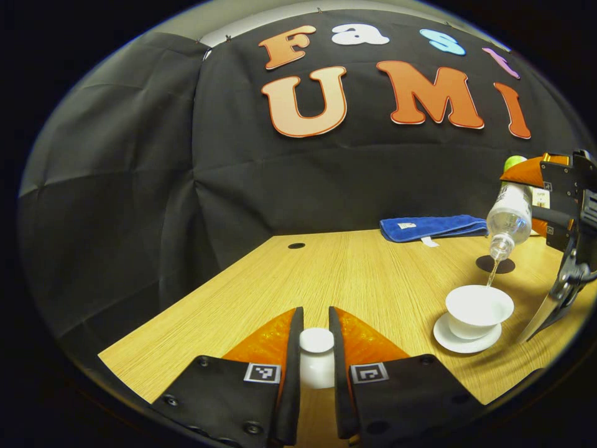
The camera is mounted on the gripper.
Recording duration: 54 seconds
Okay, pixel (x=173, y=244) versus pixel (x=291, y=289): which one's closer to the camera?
Pixel (x=291, y=289).

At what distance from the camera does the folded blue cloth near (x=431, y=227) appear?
20.5 in.

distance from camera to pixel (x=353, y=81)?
20.0 in.

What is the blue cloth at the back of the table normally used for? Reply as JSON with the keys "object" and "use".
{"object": "blue cloth", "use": "wiping or drying surfaces"}

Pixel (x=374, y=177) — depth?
24.4 in.

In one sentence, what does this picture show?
A robotic gripper pours liquid from a clear bottle into a white cup on a wooden table, while another gripper in the foreground holds a small white object.

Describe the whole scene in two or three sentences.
A light wooden table stands in front of a black fabric backdrop decorated with colourful letters reading "Fast UMI". On the right, a gripper tips a clear bottle over a white cup on a saucer, with a blue cloth lying behind. In the foreground, a black gripper with orange fingers holds a small white object.

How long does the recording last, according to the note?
54 seconds

